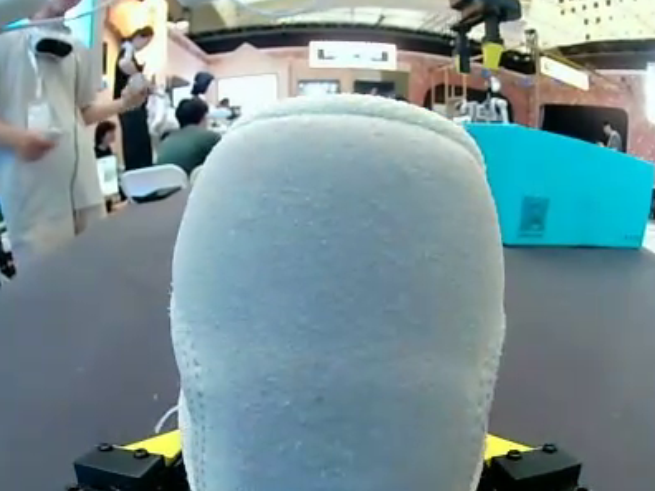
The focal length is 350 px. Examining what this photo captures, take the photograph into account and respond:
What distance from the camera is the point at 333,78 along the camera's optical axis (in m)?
6.254

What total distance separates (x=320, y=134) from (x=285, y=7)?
7509 mm

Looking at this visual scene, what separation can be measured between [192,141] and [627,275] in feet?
6.337

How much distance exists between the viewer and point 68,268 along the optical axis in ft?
1.159

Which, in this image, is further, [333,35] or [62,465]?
[333,35]

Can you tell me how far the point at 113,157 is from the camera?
229.4 centimetres

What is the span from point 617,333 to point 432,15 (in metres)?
7.568

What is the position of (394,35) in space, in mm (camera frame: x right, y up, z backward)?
(1300, 4286, -6016)

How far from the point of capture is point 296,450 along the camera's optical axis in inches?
1.88

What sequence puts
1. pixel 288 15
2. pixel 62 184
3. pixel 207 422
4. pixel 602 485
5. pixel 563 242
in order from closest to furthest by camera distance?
pixel 207 422 < pixel 602 485 < pixel 563 242 < pixel 62 184 < pixel 288 15

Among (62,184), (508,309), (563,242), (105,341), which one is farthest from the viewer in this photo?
(62,184)

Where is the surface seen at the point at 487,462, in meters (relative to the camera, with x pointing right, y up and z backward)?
(0.042, -0.055, -0.071)

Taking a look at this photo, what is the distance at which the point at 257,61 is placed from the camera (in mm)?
6089

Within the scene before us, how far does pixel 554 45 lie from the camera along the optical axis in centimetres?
472.9

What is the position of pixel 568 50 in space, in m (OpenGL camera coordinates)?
(4.389, 3.913, -4.618)

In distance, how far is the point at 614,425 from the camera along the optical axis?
4.49 inches

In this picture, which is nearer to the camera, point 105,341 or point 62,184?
point 105,341

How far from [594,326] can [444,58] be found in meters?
7.337

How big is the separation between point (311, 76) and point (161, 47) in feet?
9.771

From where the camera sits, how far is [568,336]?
195mm

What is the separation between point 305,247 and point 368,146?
0.065ft

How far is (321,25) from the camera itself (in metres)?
5.968

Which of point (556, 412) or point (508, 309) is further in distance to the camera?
point (508, 309)
